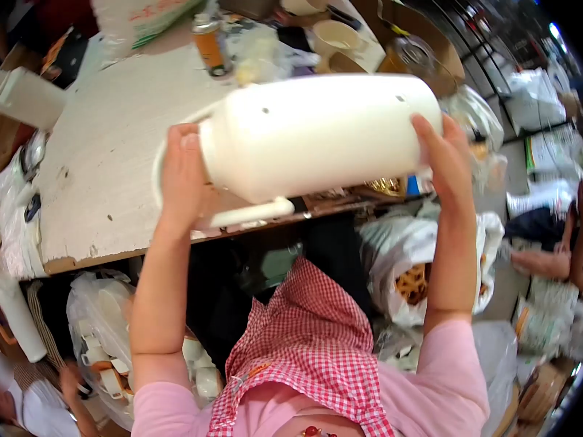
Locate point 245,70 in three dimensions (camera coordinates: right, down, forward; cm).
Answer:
(-9.0, -31.0, 38.6)

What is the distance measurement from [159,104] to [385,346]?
36.78 inches

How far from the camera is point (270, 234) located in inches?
42.41

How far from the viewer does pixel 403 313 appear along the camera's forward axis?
611 mm

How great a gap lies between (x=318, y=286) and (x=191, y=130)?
439 mm

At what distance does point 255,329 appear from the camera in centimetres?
46.8

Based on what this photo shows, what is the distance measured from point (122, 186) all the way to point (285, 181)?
42.6 centimetres

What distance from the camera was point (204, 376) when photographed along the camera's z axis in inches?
18.64

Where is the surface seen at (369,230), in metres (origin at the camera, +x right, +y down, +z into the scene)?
(0.340, 0.049, 0.932)

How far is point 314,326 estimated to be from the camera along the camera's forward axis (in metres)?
0.460

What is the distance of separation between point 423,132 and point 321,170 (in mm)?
147

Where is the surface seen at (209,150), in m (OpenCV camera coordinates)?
(-0.090, -0.077, 0.229)

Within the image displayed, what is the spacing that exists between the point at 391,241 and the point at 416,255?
214mm

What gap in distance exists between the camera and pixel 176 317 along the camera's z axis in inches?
10.09

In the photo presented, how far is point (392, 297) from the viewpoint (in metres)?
0.584

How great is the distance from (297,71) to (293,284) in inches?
20.68

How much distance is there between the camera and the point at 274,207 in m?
0.272

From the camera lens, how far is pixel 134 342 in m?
0.227

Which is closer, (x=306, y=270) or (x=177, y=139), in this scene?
(x=177, y=139)
